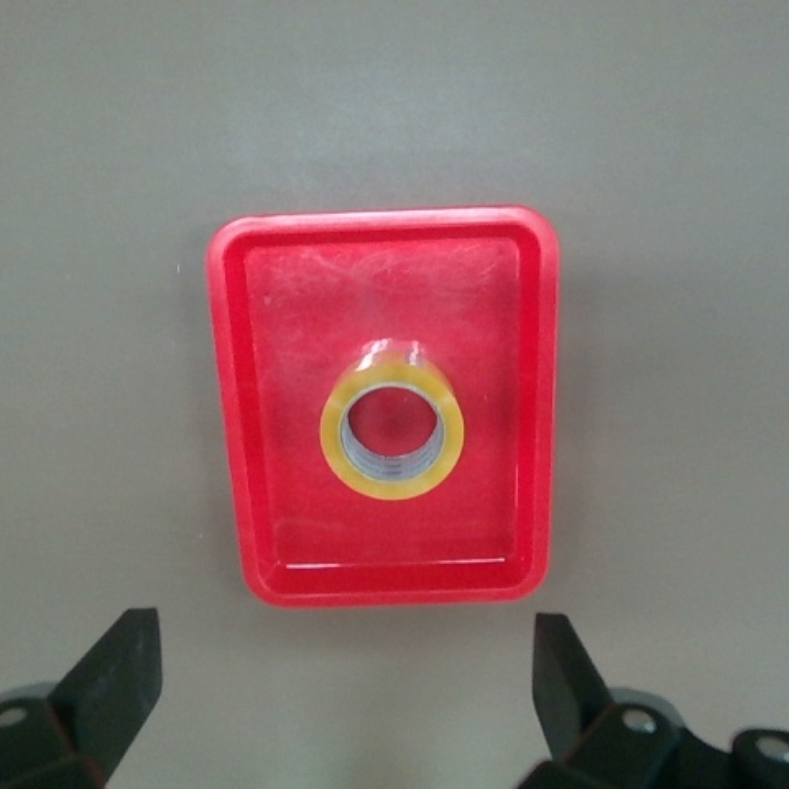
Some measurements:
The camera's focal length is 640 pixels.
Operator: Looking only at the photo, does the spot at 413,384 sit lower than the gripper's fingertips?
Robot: no
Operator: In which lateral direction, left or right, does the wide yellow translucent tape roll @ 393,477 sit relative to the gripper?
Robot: right
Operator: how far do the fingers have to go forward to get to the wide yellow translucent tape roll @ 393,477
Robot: 34.9 centimeters
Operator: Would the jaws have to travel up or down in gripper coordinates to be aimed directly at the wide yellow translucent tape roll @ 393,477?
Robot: down
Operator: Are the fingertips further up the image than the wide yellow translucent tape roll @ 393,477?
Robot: no
